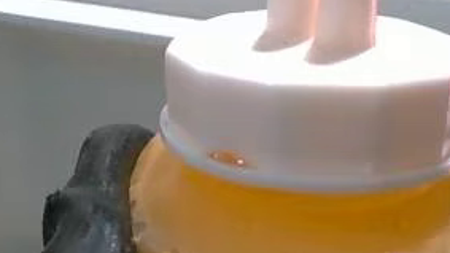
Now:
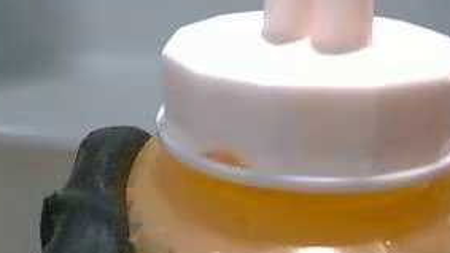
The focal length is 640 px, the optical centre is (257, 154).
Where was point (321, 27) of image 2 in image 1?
moved
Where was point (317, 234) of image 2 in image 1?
moved
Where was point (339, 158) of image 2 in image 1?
moved
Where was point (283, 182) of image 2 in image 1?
moved
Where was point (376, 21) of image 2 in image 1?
on the gripper
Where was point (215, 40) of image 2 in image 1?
on the gripper
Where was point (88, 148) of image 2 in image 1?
on the gripper
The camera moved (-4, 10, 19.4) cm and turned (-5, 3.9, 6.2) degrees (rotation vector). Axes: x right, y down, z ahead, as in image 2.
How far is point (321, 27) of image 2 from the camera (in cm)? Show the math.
In image 1: it moved, so can't triangulate
Depth by eye ≈ 6.4 cm
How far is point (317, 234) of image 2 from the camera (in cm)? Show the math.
In image 1: it moved, so can't triangulate
Depth by eye ≈ 6.2 cm
